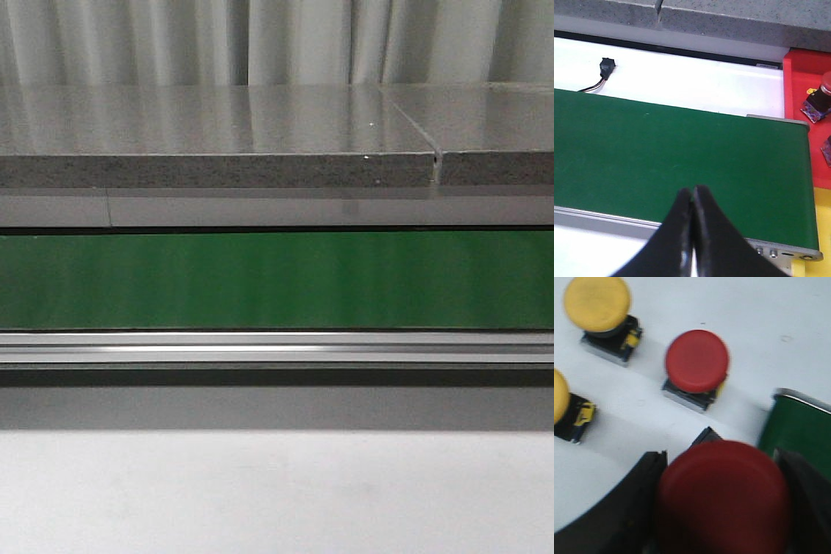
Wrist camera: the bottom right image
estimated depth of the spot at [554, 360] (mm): 281
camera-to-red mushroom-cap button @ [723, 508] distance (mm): 97
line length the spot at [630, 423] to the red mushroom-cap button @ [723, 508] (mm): 188
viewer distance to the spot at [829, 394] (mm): 285
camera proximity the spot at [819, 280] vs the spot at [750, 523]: spot at [750, 523]
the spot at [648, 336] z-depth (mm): 287
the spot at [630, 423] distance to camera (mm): 275
